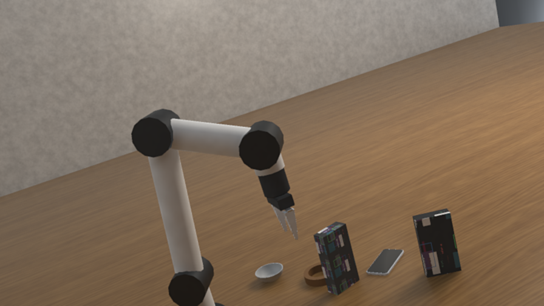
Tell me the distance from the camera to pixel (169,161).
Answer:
Depth: 1.33 metres.
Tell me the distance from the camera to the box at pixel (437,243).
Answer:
Depth: 1.40 metres.
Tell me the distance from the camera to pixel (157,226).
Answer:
Depth: 2.47 metres.
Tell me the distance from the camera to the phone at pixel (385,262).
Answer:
Depth: 1.55 metres.
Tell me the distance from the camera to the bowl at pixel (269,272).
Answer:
Depth: 1.69 metres.
